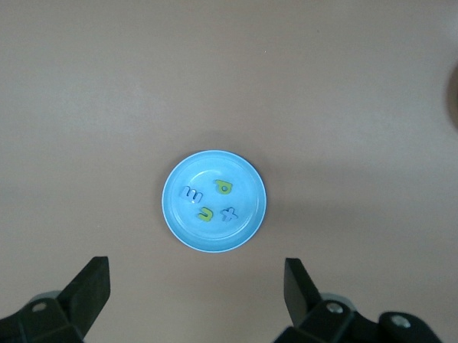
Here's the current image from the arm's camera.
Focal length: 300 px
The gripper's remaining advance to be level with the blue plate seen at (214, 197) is 42.3 centimetres.
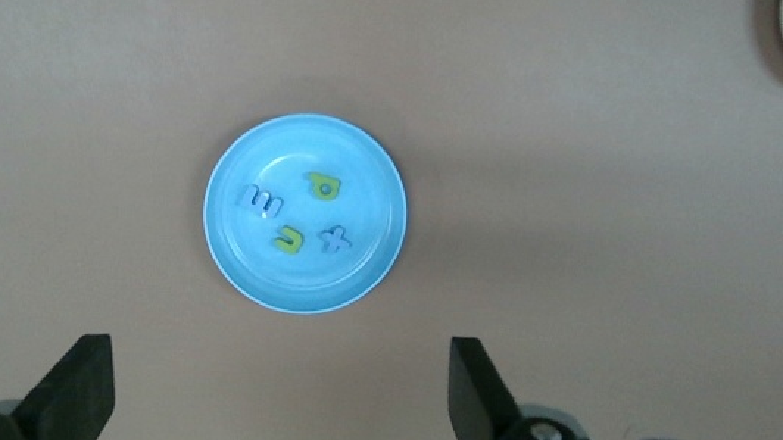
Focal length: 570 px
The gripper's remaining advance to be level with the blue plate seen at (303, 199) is 41.7 centimetres.
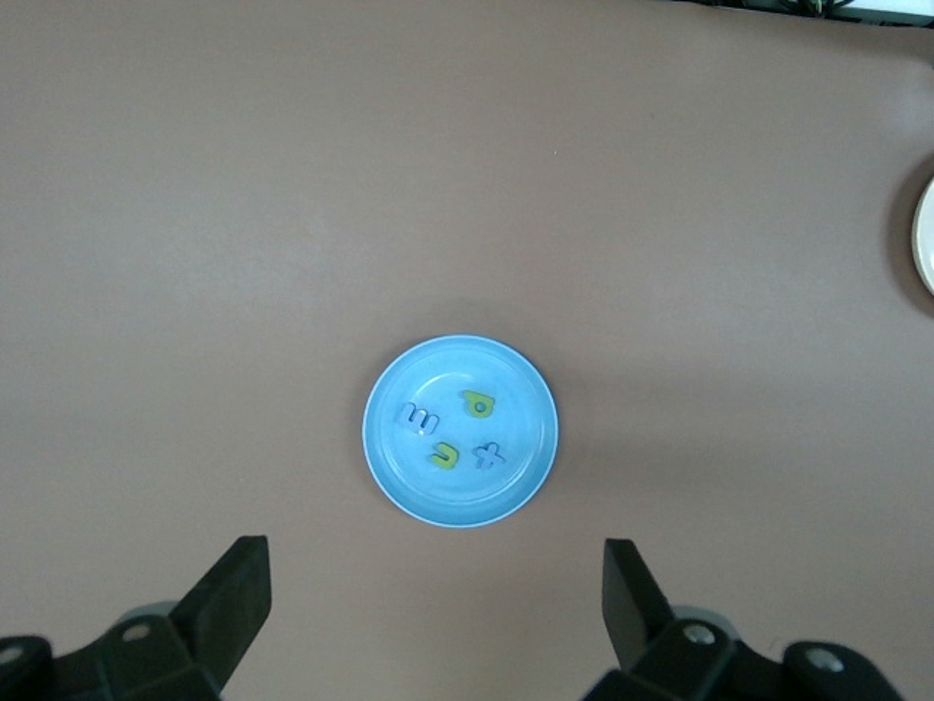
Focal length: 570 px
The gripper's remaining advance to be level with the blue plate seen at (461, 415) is 43.4 centimetres.
